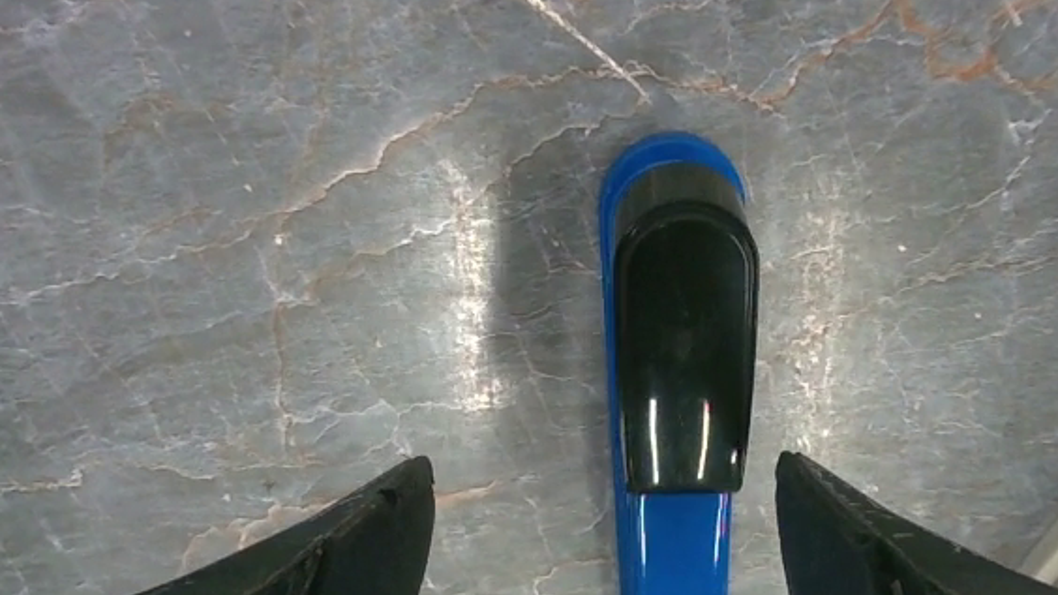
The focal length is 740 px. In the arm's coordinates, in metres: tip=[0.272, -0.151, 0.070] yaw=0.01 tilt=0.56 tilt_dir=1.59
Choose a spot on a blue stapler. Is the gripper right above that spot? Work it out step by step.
Blue stapler: pixel (678, 244)
Spot straight below the gripper: (605, 388)
Error right in the picture: about 0.014 m
Error up in the picture: about 0.048 m
Picture right, in the arm's axes = (cos(yaw), sin(yaw)) = (cos(0.01), sin(0.01)) = (1.000, 0.010)
Picture up, in the arm's axes = (-sin(yaw), cos(yaw)) = (-0.010, 1.000)
Move = error right * picture right + error up * picture up = 0.014 * (1.000, 0.010) + 0.048 * (-0.010, 1.000) = (0.014, 0.048) m
Goal = tip + move = (0.272, -0.151) + (0.014, 0.048) = (0.286, -0.103) m
Length of the move = sqrt(0.014^2 + 0.048^2) = 0.050 m
Lined up (within 0.02 m)? 0.050 >= 0.02, so no
